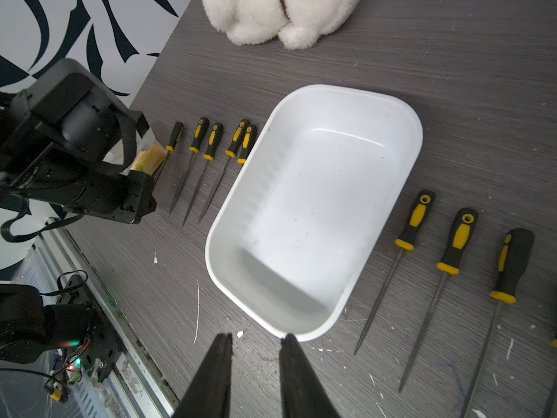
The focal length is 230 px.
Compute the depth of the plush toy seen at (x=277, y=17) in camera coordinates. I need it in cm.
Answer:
Depth: 35.0 cm.
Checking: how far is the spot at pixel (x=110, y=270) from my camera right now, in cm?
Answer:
About 41.8 cm from the camera.
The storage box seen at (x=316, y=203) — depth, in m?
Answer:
Depth: 0.301 m.
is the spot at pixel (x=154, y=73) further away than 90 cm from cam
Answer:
no
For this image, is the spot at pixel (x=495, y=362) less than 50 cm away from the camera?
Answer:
yes
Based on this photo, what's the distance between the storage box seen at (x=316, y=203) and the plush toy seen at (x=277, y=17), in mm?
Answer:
The distance is about 267 mm.
